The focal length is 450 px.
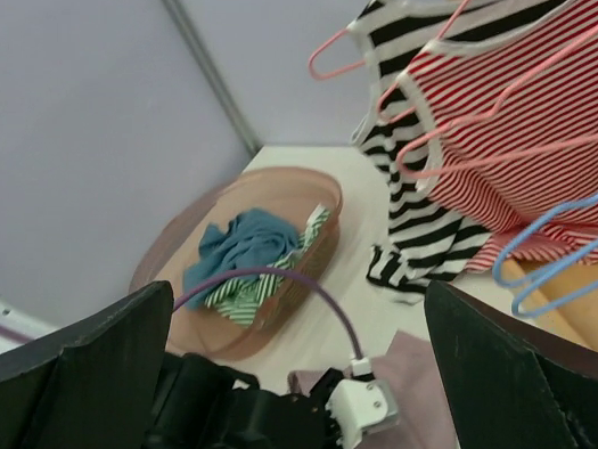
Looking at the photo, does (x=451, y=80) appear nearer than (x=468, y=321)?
No

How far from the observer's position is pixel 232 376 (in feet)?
1.433

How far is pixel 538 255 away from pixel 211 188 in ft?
2.645

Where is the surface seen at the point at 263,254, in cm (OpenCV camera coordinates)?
(-6.3, 5.4, 80.1)

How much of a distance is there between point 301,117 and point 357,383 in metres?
0.783

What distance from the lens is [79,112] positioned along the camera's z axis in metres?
0.881

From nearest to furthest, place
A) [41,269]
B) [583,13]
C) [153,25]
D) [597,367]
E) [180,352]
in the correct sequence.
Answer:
[597,367] < [583,13] < [180,352] < [41,269] < [153,25]

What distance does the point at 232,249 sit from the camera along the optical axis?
84.7cm

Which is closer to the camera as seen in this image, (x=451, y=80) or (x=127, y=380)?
(x=127, y=380)

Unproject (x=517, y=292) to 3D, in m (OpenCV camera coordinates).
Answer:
(0.311, 0.096, 0.627)

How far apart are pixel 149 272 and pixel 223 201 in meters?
0.246

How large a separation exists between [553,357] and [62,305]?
3.230ft

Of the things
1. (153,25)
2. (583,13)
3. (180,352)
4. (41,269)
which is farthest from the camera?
(153,25)

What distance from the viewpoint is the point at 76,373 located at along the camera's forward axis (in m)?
0.085

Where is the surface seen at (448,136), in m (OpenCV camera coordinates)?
(0.166, -0.098, 0.496)

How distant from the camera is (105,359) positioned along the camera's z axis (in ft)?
0.320

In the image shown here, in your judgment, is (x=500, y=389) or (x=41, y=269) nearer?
(x=500, y=389)

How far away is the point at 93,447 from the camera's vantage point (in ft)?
0.303

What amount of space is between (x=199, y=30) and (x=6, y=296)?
69.8cm

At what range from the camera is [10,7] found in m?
0.767

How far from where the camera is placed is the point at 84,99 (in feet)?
2.908

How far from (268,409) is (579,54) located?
45.3 centimetres

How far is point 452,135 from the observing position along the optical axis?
49.6 cm
